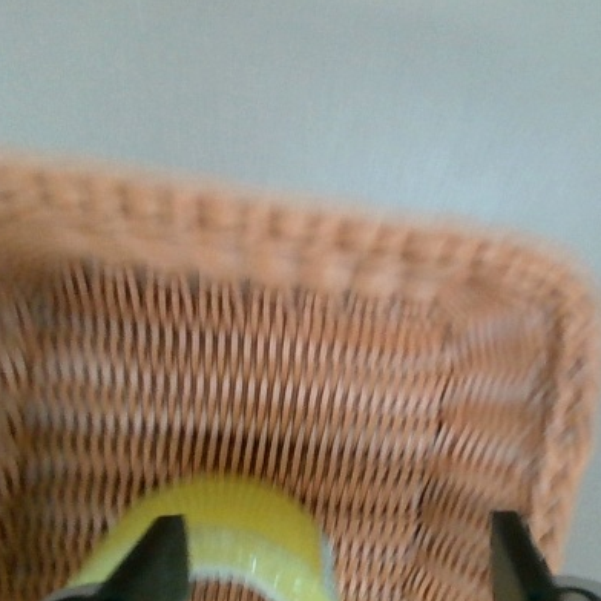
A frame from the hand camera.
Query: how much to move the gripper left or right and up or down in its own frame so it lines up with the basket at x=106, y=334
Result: To line the gripper up with the basket at x=106, y=334 in its own frame, it should move 3.8 inches to the left and 1.7 inches up.
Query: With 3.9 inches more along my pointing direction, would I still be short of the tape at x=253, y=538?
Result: no
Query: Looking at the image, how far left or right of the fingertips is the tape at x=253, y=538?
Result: Roughly 1.3 inches to the left for the tape at x=253, y=538.
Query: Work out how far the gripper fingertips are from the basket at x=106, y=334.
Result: About 5.1 inches straight-line.
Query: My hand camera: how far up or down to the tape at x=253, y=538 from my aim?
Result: 0.9 inches down.
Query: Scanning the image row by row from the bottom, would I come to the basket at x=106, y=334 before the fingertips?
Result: No.
